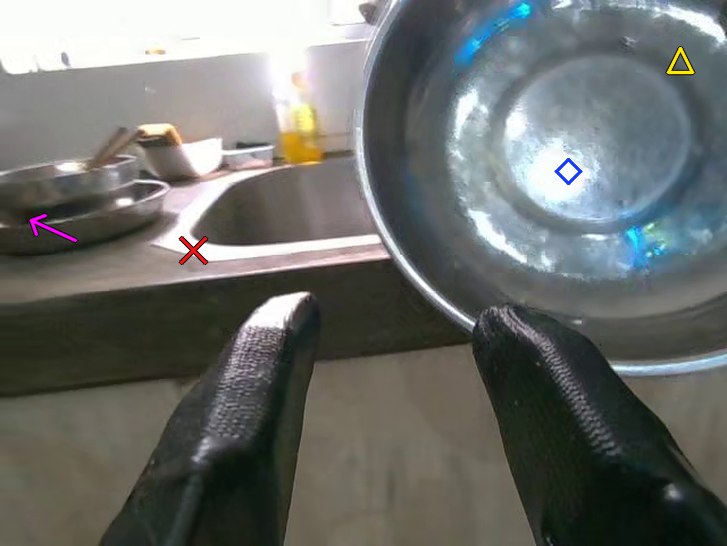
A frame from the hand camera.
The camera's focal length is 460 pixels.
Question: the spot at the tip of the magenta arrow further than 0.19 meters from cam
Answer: yes

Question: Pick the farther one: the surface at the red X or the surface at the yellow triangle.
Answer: the surface at the red X

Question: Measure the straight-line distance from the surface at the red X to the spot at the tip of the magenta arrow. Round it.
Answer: ~0.17 meters

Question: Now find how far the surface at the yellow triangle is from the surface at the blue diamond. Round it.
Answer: ~0.05 meters

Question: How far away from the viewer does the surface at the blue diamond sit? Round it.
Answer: ~0.17 meters

